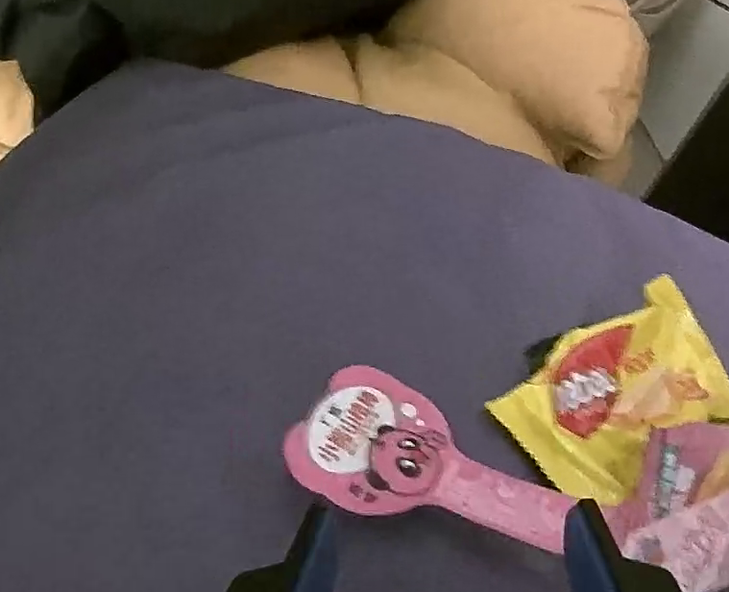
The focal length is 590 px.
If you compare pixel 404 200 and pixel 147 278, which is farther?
pixel 404 200

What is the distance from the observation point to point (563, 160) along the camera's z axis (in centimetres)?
48.9

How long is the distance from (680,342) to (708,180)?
0.665 m

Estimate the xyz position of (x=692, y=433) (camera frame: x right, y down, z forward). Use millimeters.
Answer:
(115, 46, 181)

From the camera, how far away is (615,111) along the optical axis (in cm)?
44.7

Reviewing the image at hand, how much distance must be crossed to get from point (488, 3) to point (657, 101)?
2.511m

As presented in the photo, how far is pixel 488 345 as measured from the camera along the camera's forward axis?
229 mm

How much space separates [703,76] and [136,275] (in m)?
2.743

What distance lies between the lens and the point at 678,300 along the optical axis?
23.8 centimetres

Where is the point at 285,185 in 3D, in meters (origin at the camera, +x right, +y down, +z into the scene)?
(-0.038, -0.053, 0.277)

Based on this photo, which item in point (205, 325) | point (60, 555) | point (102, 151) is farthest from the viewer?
point (102, 151)

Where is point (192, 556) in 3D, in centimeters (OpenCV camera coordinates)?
(-4.7, 6.6, 13.9)

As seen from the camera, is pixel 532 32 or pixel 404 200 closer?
pixel 404 200

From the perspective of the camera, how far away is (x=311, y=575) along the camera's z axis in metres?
0.091

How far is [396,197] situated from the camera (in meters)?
0.294

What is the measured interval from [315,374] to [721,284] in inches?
11.38

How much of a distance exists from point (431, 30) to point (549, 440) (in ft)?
1.667

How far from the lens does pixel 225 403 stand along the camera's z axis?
0.178 m

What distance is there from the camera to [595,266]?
0.987 ft

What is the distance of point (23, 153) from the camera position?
249 mm

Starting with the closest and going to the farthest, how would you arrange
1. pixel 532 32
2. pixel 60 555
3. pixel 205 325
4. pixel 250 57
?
pixel 60 555
pixel 205 325
pixel 250 57
pixel 532 32

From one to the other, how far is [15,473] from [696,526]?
20.7cm
